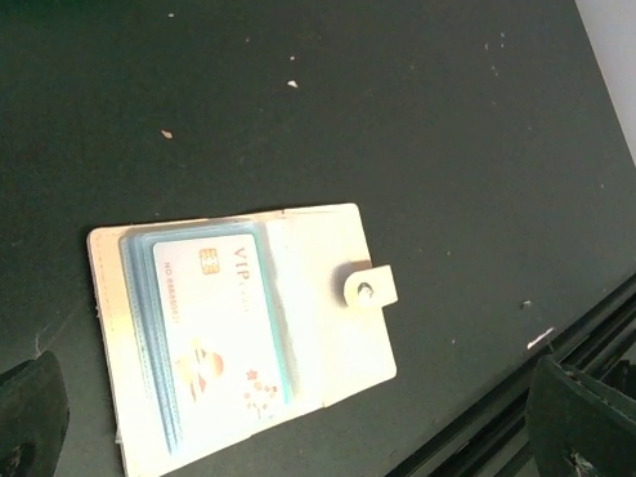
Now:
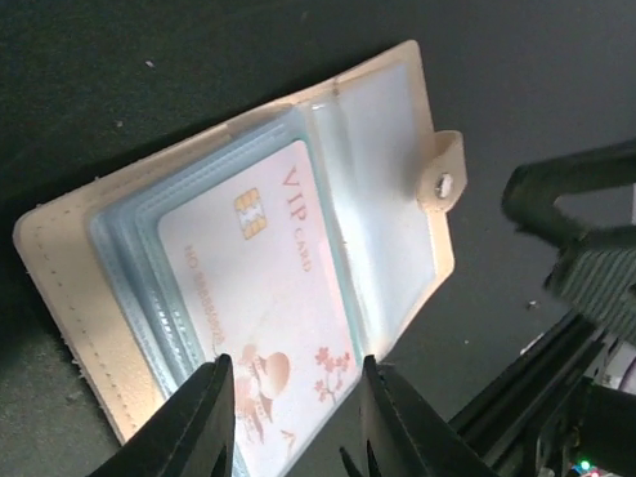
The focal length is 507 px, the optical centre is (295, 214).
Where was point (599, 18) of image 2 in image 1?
[523, 63]
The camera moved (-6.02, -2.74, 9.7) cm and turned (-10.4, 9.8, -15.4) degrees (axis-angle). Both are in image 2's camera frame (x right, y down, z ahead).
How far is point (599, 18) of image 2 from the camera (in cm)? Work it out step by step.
Same point in image 1: (523, 63)
Lens distortion: small
With the camera's turn undone = (523, 63) rotated by (10.4, -9.8, 15.4) degrees = (479, 27)
Shift in x = 479 - 599 = -120 px
Pixels from centre = 479 - 295 = 184 px
Depth = (focal length * move right - pixels from centre * move ahead) / shift = (507 * (-6.02) - 184 * 9.7) / (-120) = (-3052.14 - 1784.8) / (-120) = -4836.94 / (-120) = 40.3 cm
